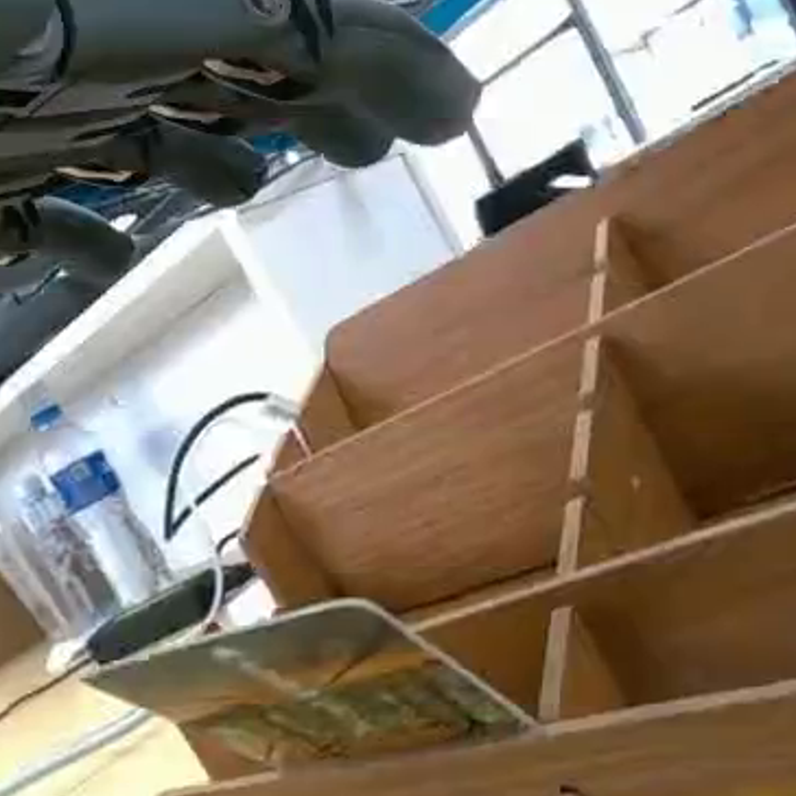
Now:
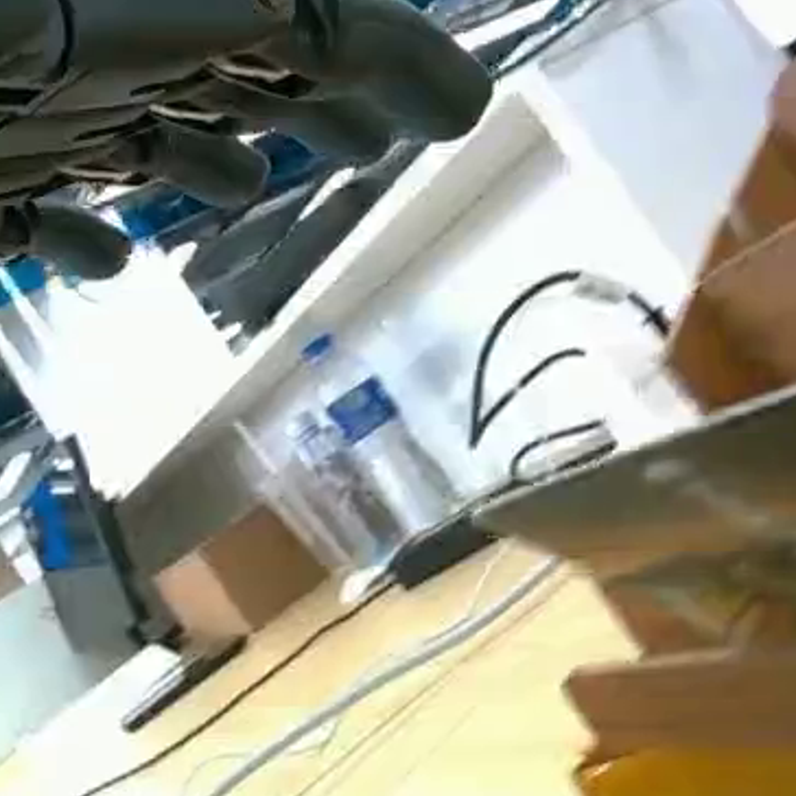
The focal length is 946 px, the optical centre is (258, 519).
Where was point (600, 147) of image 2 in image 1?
[281, 289]
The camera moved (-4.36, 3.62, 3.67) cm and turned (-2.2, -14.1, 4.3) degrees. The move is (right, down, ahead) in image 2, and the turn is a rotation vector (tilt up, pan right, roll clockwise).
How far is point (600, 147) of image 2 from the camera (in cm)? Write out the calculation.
In image 1: (281, 289)
Lens distortion: small
With the camera's turn undone = (281, 289) rotated by (2.2, 14.1, -4.3) degrees = (502, 231)
Disparity in x = 502 - 600 = -98 px
Pixels from centre = 502 - 258 = 244 px
Depth = (focal length × move right - pixels from centre × move ahead) / disparity = (946 × (-4.36) - 244 × 3.67) / (-98) = (-4124.56 - 895.48) / (-98) = -5020.04 / (-98) = 51.2 cm
